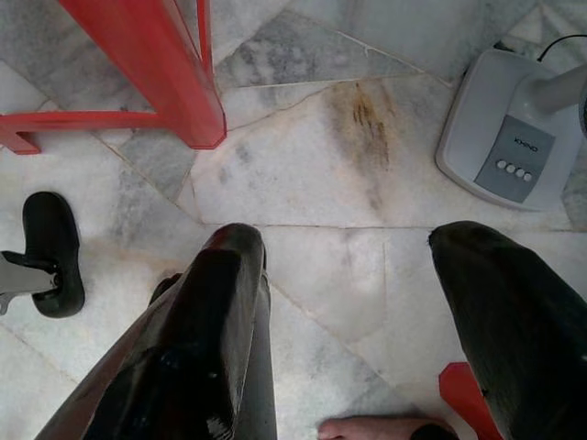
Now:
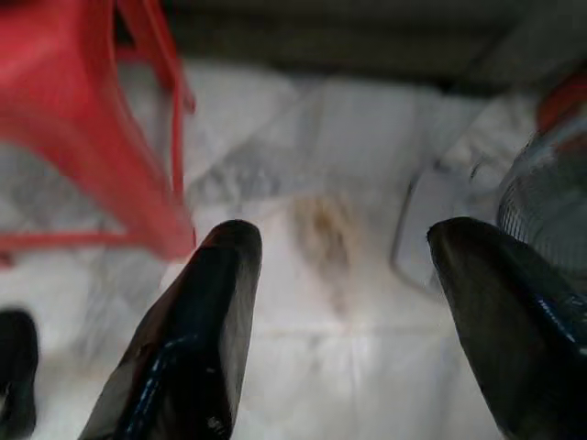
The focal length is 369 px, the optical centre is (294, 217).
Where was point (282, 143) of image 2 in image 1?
[320, 16]
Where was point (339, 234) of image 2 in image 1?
[380, 124]
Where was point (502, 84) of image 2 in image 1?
out of view
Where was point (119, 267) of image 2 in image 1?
[147, 154]
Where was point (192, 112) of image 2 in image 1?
out of view
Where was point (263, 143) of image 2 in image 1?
[298, 16]
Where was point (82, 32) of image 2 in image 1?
out of view
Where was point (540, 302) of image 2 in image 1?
on the gripper
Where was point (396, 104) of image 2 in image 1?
out of view
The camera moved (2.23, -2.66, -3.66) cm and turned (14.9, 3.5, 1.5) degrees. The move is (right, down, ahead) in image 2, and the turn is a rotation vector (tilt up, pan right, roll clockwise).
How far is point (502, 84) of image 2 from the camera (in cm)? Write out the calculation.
Same point in image 1: out of view, so can't triangulate
Estimated depth ≈ 78.1 cm
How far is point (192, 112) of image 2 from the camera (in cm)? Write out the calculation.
Same point in image 1: out of view, so can't triangulate
Estimated depth ≈ 75.3 cm
